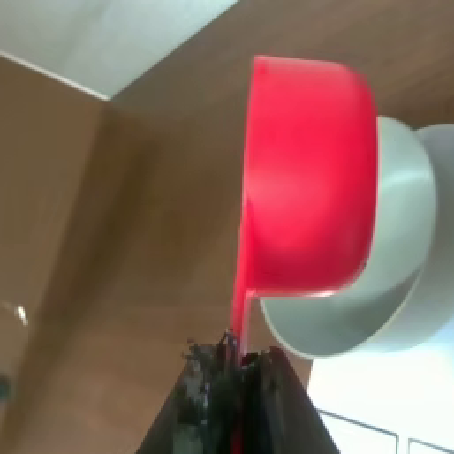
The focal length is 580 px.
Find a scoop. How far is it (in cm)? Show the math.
Pixel: (308, 219)
Edge pixels: (242, 205), (374, 215)
Span in the image = √((374 - 242)² + (215 - 205)²) = 132 px
Physical span ≈ 2.5 cm
Depth = focal length · physical span / span in the image = 580 · 2.5 / 132 = 11.0 cm
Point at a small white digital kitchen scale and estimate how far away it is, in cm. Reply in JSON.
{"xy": [449, 412], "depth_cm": 26.0}
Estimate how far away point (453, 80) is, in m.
0.369
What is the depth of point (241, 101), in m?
0.617
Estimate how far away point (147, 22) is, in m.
0.829
